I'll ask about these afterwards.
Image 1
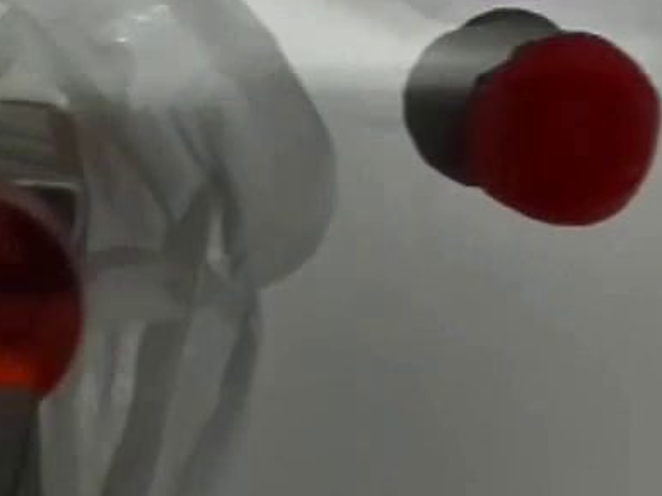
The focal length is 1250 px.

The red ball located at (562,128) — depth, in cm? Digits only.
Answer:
29.9
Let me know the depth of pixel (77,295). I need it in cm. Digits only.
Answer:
20.9
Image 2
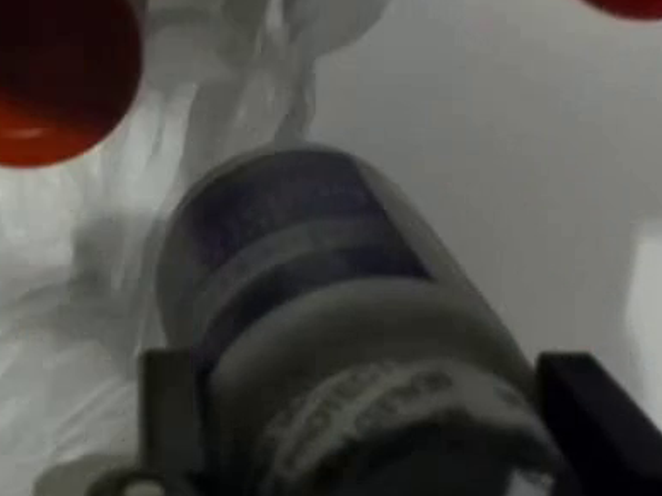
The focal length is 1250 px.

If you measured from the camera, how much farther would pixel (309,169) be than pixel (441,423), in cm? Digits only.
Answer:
5.4
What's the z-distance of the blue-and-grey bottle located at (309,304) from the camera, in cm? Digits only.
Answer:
16.3
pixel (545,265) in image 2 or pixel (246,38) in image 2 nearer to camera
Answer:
pixel (246,38) in image 2
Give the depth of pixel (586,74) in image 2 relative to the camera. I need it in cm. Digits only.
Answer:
35.4
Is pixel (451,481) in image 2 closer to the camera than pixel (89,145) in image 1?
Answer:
yes
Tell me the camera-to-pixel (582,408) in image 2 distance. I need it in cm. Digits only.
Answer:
15.4
